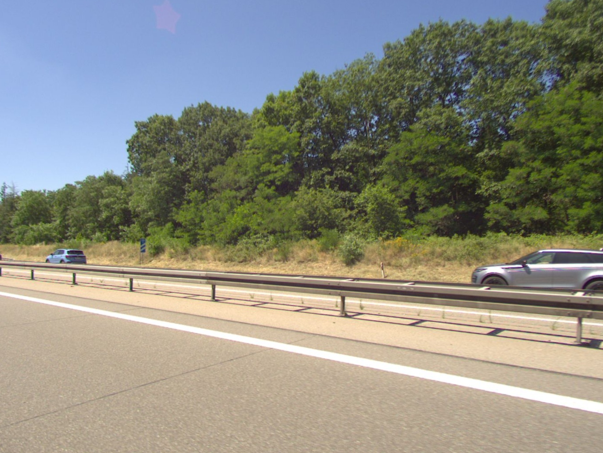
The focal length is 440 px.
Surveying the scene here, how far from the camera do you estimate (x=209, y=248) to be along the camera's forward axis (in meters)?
43.9

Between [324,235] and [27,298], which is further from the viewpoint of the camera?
[324,235]

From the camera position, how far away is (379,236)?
35301mm

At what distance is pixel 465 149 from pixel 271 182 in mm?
19947

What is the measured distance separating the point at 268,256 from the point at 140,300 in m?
25.9

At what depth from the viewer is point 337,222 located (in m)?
40.5

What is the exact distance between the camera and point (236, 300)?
37.8 ft

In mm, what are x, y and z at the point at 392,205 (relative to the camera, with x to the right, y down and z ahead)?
(6859, -1538, 34407)

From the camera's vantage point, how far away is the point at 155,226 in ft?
194

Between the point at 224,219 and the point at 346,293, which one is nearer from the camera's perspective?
the point at 346,293

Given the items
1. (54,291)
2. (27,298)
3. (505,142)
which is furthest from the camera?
(505,142)

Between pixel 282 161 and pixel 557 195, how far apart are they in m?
27.3

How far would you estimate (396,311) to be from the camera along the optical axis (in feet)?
31.7

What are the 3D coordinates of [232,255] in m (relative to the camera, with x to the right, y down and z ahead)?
(-6.42, 2.60, 40.26)

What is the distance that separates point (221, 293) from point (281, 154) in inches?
1484

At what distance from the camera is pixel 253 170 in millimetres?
50052

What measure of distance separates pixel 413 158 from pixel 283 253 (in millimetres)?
16052

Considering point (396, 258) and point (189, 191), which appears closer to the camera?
point (396, 258)

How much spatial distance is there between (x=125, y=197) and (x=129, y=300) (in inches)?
2727

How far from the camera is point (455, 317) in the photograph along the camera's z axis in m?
9.18

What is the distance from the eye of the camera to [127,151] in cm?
7246

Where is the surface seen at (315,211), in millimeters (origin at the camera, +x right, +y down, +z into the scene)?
(1171, -1235, 38278)

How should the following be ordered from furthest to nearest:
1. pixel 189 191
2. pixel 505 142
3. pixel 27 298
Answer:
pixel 189 191
pixel 505 142
pixel 27 298
